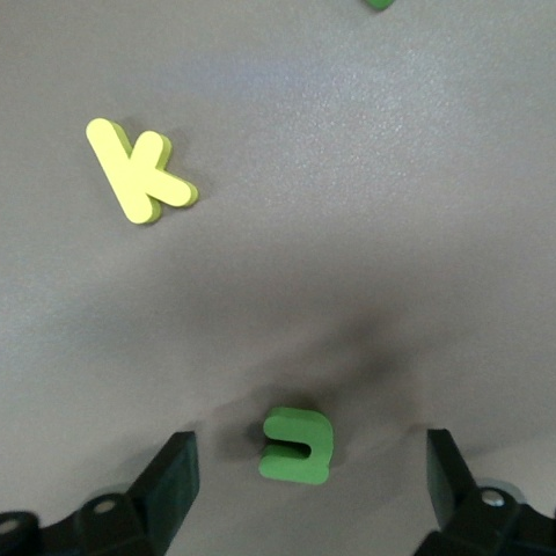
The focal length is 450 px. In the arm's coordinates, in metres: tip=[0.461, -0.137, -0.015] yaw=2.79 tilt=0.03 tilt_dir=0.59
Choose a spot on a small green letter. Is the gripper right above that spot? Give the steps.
Small green letter: at (297, 445)
Where the gripper would land: (312, 443)
Gap right in the picture ≈ -0.004 m
Gap up in the picture ≈ 0.003 m
Picture right, in the arm's axes = (cos(yaw), sin(yaw)) = (cos(2.79), sin(2.79)) = (-0.939, 0.344)
Picture up, in the arm's axes = (-sin(yaw), cos(yaw)) = (-0.344, -0.939)
Move = gap right × picture right + gap up × picture up = -0.004 × (-0.939, 0.344) + 0.003 × (-0.344, -0.939) = (0.003, -0.004) m
New position = tip + move = (0.461, -0.137) + (0.003, -0.004) = (0.464, -0.141) m
Distance to move = √(0.003² + (-0.004)²) = 0.005 m
Lined up (within 0.02 m)? 0.005 < 0.02, so yes
